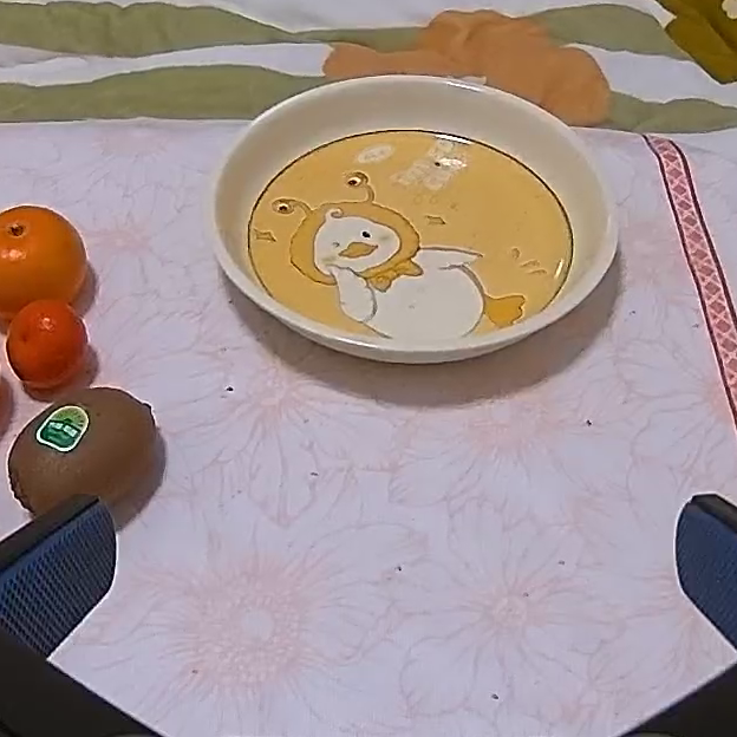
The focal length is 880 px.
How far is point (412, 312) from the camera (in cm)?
40.7
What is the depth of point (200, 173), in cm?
48.0
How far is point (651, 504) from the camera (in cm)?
34.6
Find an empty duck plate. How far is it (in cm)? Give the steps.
Pixel: (595, 266)
Edge pixels: (213, 219), (614, 219)
Span in pixels = 614 - 213 = 401 px
True span: about 19.5 cm
Distance from the camera = focal length * true span / span in pixels = 880 * 19.5 / 401 = 42.8 cm
